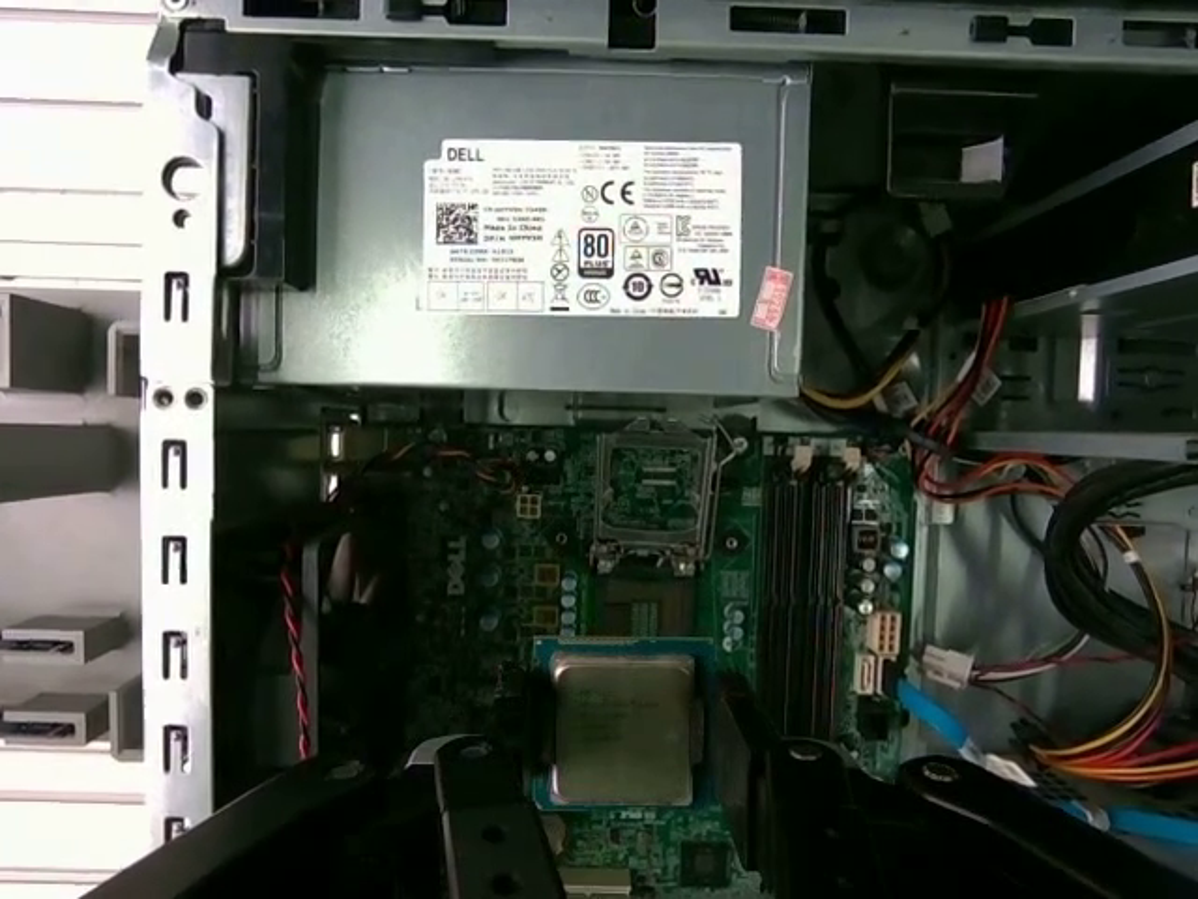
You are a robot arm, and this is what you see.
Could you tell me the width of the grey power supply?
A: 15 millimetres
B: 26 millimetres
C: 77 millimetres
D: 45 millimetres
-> C: 77 millimetres
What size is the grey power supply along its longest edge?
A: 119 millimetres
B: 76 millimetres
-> A: 119 millimetres
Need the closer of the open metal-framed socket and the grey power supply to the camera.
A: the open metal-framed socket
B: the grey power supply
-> B: the grey power supply
